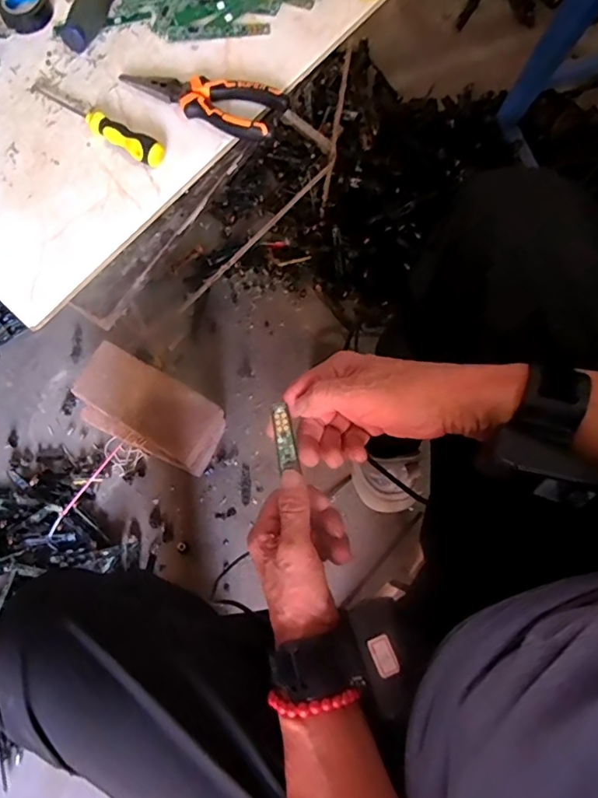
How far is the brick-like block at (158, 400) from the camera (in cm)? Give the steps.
Opposite edges: (80, 373), (216, 449)
Actual size across the view ≈ 25.0 cm
Size in pixels = √((216 − 80)² + (449 − 373)²) = 156 px
Focal length ≈ 510 px
Depth = focal length × actual size / size in pixels = 510 × 25.0 / 156 = 81.7 cm
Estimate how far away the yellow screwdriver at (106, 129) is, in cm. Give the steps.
Opposite edges: (31, 90), (163, 159)
Actual size across the view ≈ 13.5 cm
Size in pixels = √((163 − 31)² + (159 − 90)²) = 149 px
Depth = focal length × actual size / size in pixels = 510 × 13.5 / 149 = 46.2 cm
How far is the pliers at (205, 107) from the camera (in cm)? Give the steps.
Opposite edges: (119, 76), (268, 126)
Actual size across the view ≈ 14.5 cm
Size in pixels = √((268 − 119)² + (126 − 76)²) = 157 px
Depth = focal length × actual size / size in pixels = 510 × 14.5 / 157 = 47.1 cm
